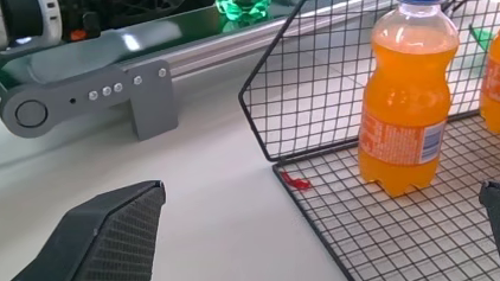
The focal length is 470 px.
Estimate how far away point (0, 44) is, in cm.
34.0
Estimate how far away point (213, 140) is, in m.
0.432
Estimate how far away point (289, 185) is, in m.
0.375
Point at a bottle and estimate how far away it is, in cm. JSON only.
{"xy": [405, 97], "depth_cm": 31.1}
